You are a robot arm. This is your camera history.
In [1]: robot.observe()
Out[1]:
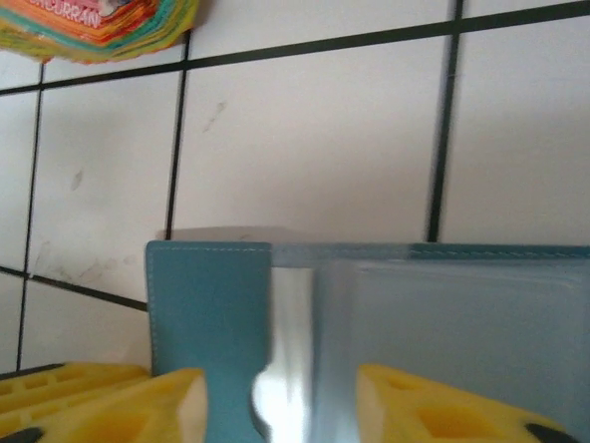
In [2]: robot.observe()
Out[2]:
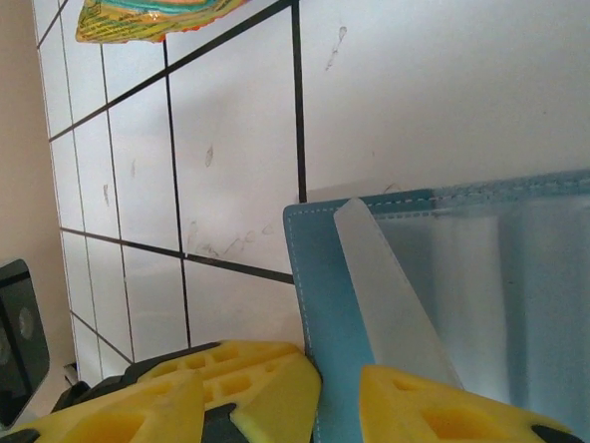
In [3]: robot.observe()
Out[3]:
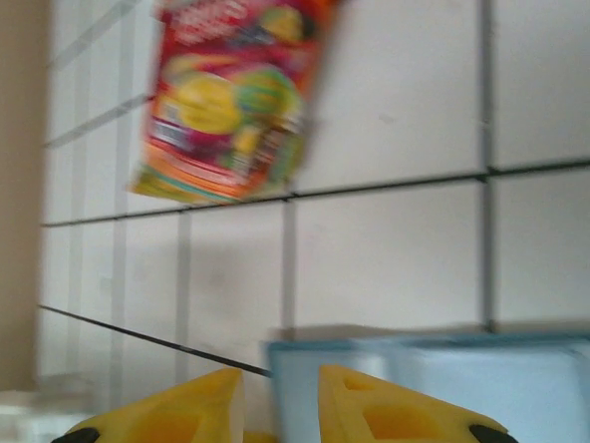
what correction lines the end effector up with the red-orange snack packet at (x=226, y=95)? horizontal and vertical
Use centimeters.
left by 2.4 centimetres, up by 5.1 centimetres

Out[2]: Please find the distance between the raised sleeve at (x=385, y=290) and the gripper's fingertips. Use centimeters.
4.0 centimetres

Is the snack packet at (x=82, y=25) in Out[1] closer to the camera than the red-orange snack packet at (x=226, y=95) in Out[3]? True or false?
true

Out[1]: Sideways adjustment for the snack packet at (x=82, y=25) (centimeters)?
left by 7.0 centimetres

